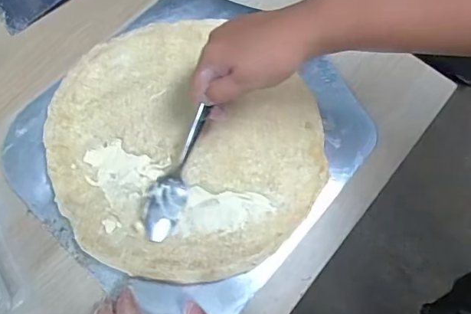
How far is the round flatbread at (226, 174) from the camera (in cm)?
46.3
